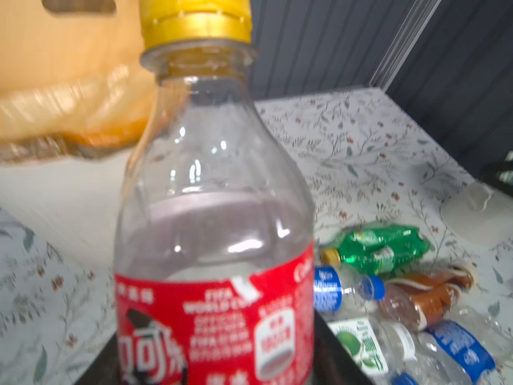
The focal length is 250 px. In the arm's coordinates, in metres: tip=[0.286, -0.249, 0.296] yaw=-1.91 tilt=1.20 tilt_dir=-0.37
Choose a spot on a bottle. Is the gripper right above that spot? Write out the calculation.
Bottle: at (422, 296)
Going straight down, the gripper lands at: (203, 370)
Error right in the image ~ 0.275 m
Error up in the image ~ 0.067 m
Image right, in the arm's axes = (cos(yaw), sin(yaw)) = (cos(-1.91), sin(-1.91)) = (-0.333, -0.943)
Image up, in the arm's axes = (-sin(yaw), cos(yaw)) = (0.943, -0.333)
Move = error right * image right + error up * image up = 0.275 * (-0.333, -0.943) + 0.067 * (0.943, -0.333) = (-0.028, -0.282) m
Goal = tip + move = (0.286, -0.249) + (-0.028, -0.282) = (0.258, -0.531) m
Length of the move = sqrt((-0.028)**2 + (-0.282)**2) = 0.283 m
Lined up (within 0.02 m)? 0.283 >= 0.02, so no
